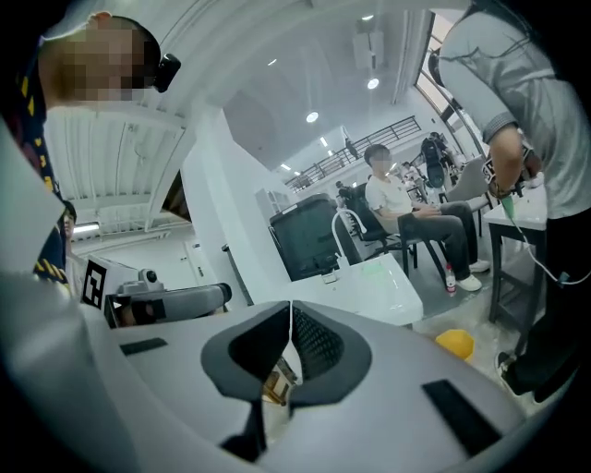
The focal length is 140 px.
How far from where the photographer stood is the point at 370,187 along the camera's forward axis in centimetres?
101.3

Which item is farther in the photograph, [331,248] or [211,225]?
[211,225]

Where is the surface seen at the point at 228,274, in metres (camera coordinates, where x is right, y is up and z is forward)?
(-0.765, -0.475, 1.485)

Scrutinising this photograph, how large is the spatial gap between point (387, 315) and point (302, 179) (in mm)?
6086

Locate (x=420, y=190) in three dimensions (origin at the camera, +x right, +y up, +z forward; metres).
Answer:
(3.916, 1.339, 3.375)

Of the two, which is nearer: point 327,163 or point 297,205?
point 297,205

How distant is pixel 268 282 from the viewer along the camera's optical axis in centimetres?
82.7

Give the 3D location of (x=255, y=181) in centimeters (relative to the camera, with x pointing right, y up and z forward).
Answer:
(-87.0, 114.6, 289.6)

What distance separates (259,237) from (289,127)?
5.262 metres

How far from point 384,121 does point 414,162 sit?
2.018 m

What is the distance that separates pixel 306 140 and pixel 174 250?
6064 mm

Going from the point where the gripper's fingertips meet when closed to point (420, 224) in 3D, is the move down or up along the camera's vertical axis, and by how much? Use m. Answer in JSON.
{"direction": "up", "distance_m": 0.110}

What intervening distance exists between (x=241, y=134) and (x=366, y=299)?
5.624 metres

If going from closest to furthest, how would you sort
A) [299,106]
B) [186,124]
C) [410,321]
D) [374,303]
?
[410,321] < [374,303] < [186,124] < [299,106]

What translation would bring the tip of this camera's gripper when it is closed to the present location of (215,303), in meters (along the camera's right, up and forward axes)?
(-0.067, -0.012, 0.005)

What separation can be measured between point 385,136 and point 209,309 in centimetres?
679.9

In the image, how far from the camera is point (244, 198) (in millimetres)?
925

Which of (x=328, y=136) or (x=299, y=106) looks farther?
(x=328, y=136)

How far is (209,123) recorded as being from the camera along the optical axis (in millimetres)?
855

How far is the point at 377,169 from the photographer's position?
994 mm

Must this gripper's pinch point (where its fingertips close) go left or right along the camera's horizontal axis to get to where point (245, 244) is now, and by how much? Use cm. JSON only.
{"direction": "left", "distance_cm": 30.3}

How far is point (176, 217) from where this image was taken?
106.89 inches

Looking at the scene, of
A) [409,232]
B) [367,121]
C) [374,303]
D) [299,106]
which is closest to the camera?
[374,303]

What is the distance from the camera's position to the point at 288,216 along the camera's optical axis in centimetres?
106.9

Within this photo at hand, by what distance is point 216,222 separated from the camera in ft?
4.844

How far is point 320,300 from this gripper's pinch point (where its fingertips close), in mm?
565

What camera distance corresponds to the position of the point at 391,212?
939 millimetres
